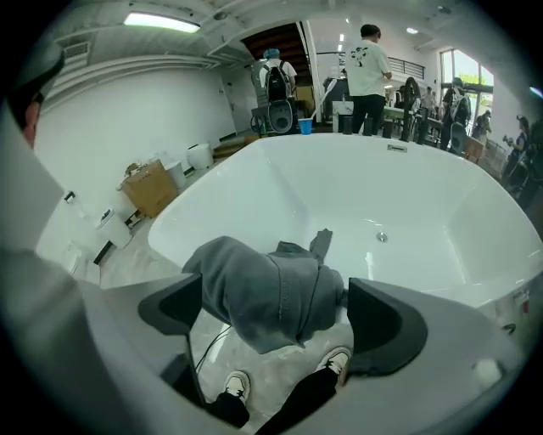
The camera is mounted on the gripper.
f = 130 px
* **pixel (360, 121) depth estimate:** 1106mm
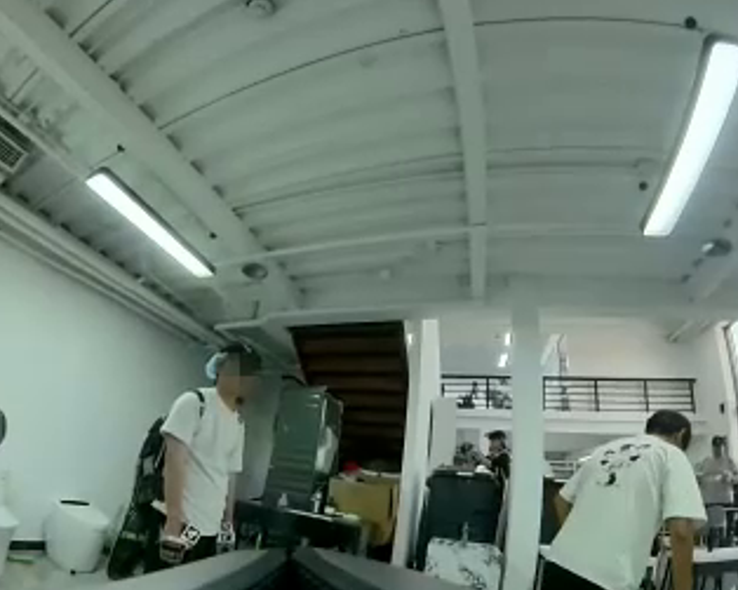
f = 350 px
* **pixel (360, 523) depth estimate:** 2055mm
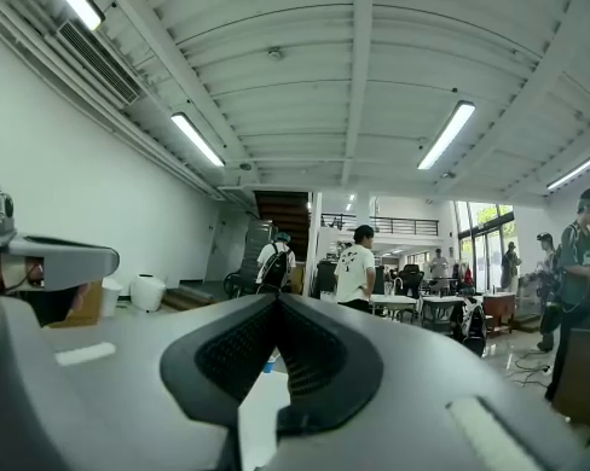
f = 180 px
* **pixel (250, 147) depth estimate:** 2593mm
